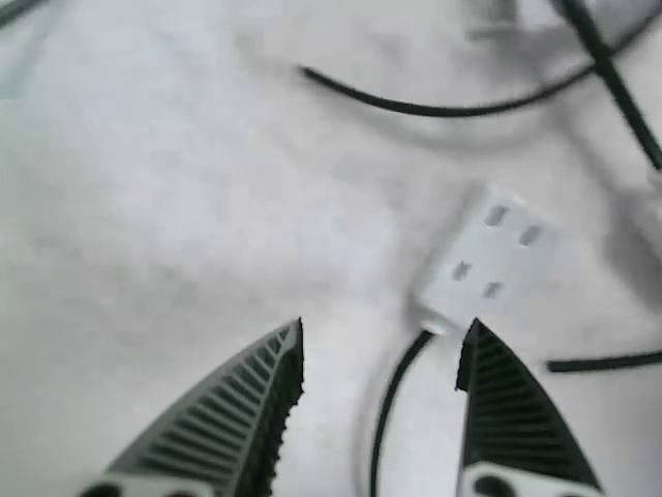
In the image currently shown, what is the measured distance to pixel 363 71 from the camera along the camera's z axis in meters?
0.164

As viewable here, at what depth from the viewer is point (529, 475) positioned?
0.250 feet

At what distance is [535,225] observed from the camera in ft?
0.557

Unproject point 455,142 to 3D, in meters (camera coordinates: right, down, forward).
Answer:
(0.044, -0.038, 0.166)

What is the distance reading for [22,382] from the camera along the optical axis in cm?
20.3

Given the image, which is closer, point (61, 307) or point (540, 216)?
point (540, 216)

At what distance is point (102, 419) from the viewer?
202mm

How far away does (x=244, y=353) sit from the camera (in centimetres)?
11.1

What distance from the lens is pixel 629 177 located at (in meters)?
0.163

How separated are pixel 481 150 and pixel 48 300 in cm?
18.1

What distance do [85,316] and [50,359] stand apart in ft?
0.088

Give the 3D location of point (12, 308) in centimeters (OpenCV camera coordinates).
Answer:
(-13.4, 2.5, 19.6)

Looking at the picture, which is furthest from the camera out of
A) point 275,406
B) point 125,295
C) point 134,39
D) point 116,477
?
point 125,295

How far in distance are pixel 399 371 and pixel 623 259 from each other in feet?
0.299

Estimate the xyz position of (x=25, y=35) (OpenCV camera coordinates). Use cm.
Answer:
(-11.3, -7.8, 17.1)

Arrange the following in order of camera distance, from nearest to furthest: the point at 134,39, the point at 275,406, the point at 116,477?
the point at 116,477 < the point at 275,406 < the point at 134,39

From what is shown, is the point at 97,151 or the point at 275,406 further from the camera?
the point at 97,151

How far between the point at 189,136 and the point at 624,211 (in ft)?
0.522

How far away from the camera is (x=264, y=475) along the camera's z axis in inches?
3.47

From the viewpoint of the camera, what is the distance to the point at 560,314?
175mm

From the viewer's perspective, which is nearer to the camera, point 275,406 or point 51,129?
point 275,406

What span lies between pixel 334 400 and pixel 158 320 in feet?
0.258

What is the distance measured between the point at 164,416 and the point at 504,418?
66 mm
